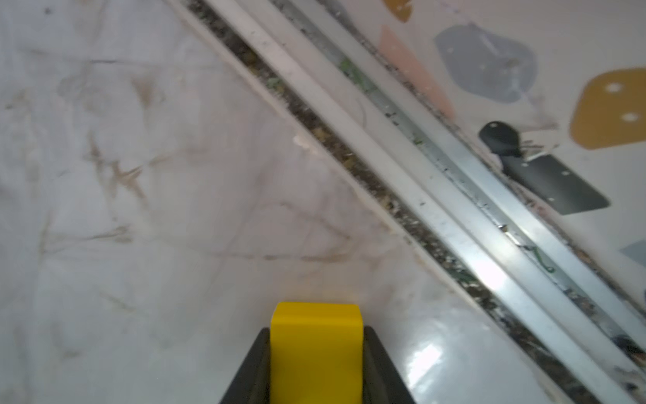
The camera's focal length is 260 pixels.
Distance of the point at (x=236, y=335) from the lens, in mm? Roughly 102 mm.
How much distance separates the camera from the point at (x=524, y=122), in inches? Roughly 4.2 in.
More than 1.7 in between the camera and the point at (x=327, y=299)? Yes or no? Yes.
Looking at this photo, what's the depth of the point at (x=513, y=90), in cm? Roughly 10.0 cm.
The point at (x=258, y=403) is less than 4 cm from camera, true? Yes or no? No.
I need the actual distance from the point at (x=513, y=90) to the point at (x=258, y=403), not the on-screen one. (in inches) Roughly 5.2 in.
